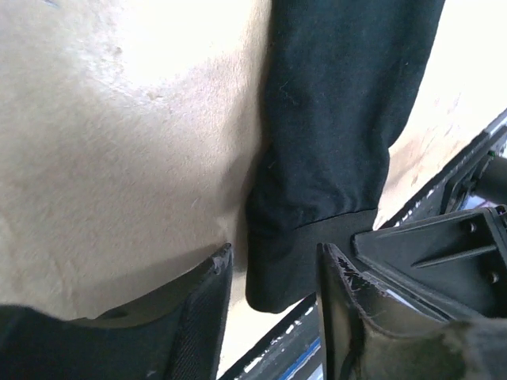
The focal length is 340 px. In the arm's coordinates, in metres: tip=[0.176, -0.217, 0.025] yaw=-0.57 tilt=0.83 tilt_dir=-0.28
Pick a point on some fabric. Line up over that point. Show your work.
Fabric: at (352, 45)
Where the gripper would land: (268, 241)
Error right in the picture ≈ 0.050 m
Error up in the picture ≈ 0.076 m
Picture right, in the arm's axes = (cos(yaw), sin(yaw)) = (cos(-0.57), sin(-0.57)) = (0.842, -0.540)
Picture up, in the arm's axes = (-sin(yaw), cos(yaw)) = (0.540, 0.842)
Move = error right · picture right + error up · picture up = 0.050 · (0.842, -0.540) + 0.076 · (0.540, 0.842) = (0.083, 0.037) m
Goal = tip + move = (0.176, -0.217) + (0.083, 0.037) = (0.259, -0.180) m
Distance to move = √(0.083² + 0.037²) = 0.091 m
Already lined up (within 0.02 m)? 0.091 ≥ 0.02, so no
